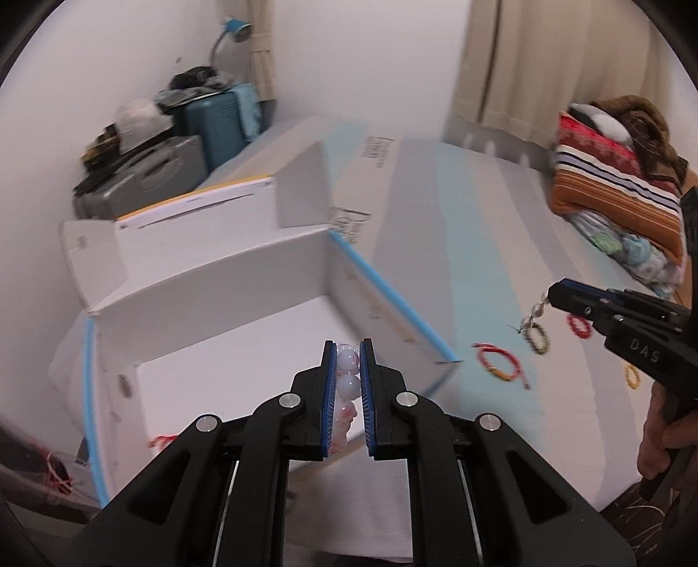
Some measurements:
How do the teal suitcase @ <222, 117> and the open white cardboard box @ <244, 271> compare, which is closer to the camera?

The open white cardboard box.

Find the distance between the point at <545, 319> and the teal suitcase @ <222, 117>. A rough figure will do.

~44 inches.

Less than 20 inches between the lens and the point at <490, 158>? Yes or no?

No.

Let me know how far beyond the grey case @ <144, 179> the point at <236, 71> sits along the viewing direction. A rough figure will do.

~12 inches.

